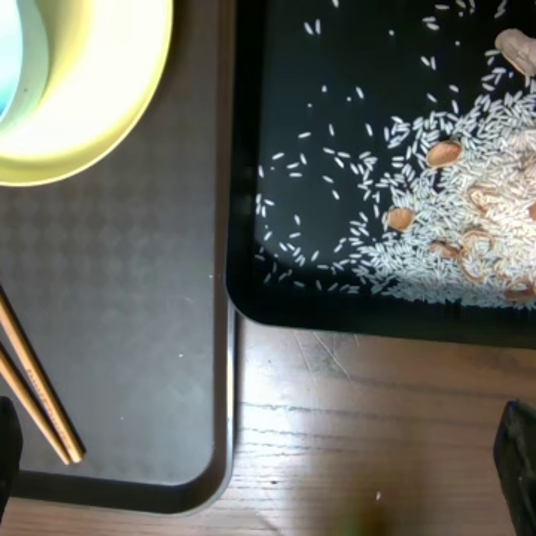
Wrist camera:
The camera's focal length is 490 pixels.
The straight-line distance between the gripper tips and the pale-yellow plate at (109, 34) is 244 millimetres.
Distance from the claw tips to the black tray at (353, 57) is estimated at 222 millimetres.
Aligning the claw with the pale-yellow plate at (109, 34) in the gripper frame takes 79 millimetres to the left and 77 millimetres up.
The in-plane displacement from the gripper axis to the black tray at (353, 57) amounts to 52 millimetres to the right and 66 millimetres up.
